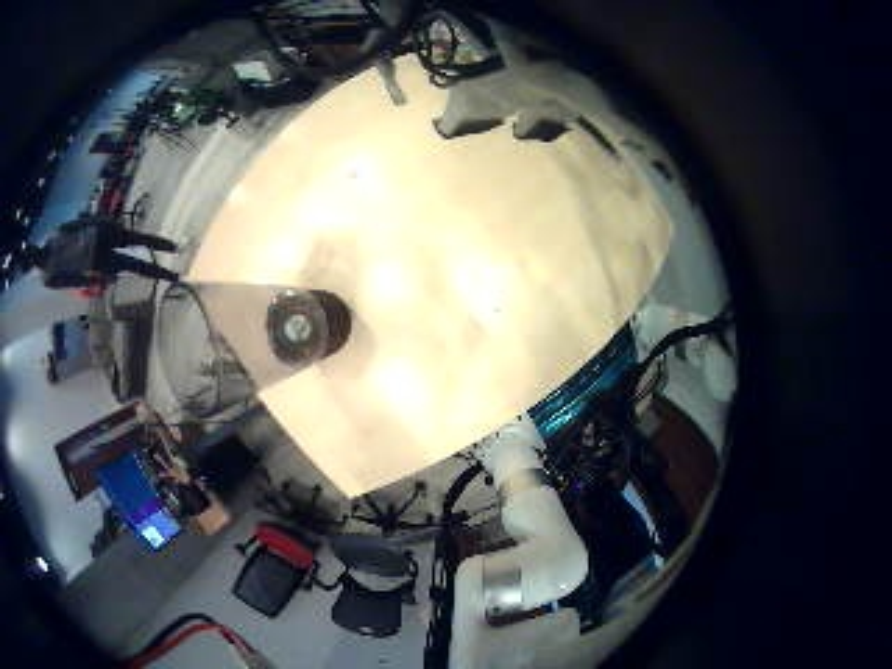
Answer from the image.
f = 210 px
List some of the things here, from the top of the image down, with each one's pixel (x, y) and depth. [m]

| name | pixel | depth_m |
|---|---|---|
| black cylindrical object | [305, 327] | 0.223 |
| black office chair | [388, 519] | 1.310 |

